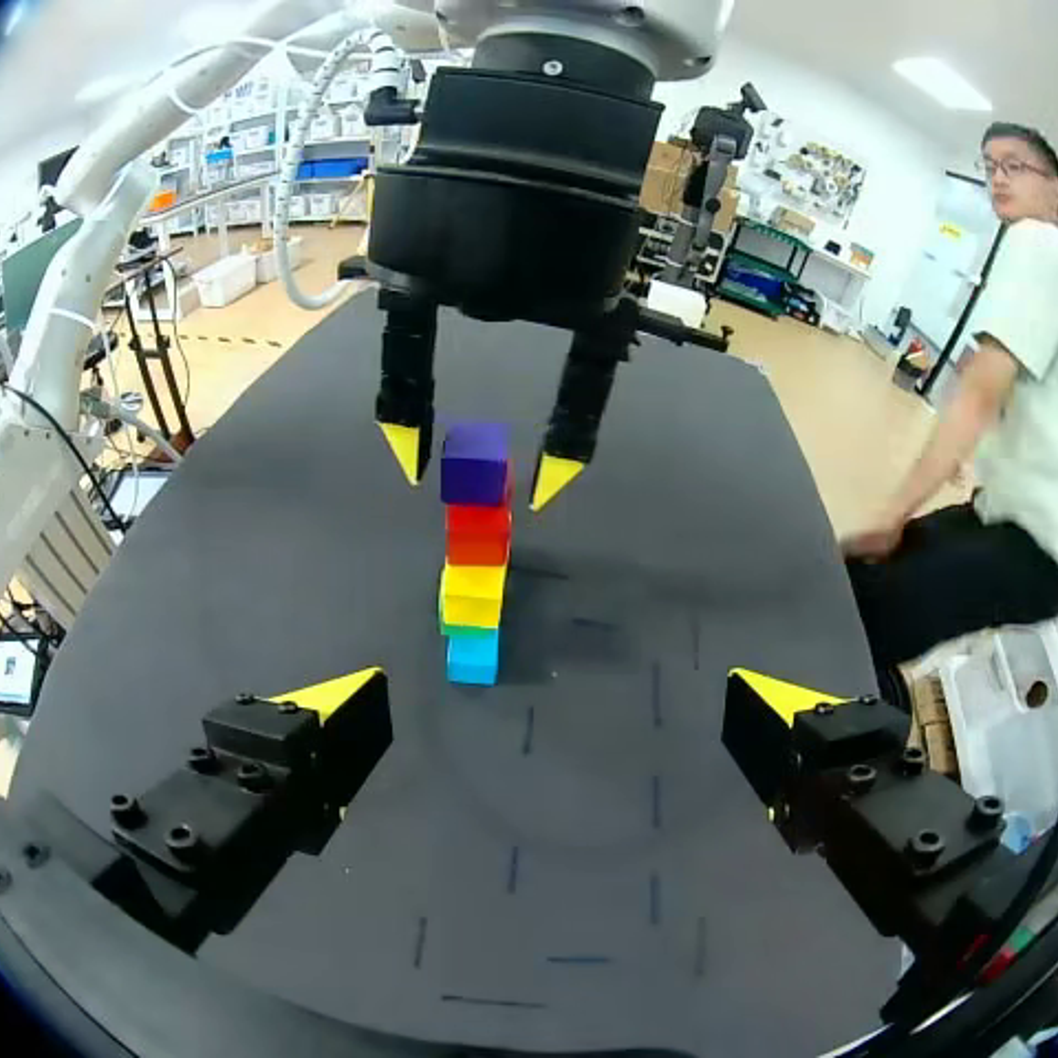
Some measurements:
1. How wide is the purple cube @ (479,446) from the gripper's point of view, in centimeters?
about 3.0 cm
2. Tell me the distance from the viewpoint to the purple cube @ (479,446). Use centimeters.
about 21.1 cm
